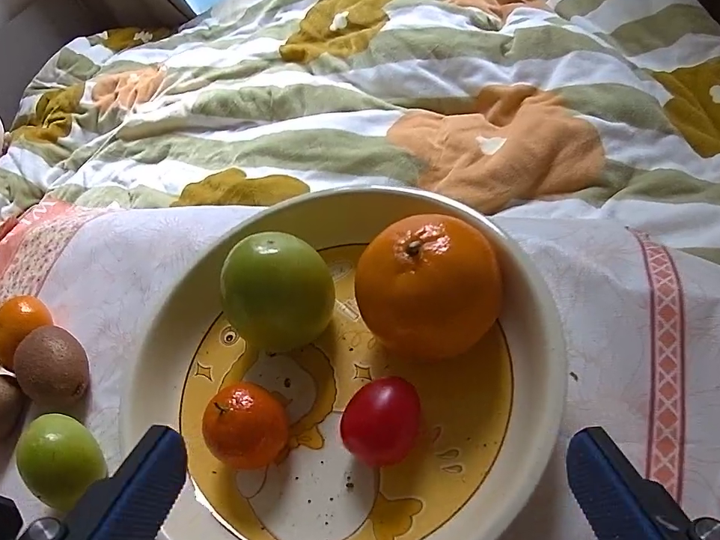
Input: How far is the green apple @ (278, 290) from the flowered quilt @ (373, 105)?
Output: approx. 53.8 centimeters
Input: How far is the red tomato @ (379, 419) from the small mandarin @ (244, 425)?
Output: approx. 5.3 centimeters
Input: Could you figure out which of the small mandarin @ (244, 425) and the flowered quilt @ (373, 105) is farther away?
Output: the flowered quilt
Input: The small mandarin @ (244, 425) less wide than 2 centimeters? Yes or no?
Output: no
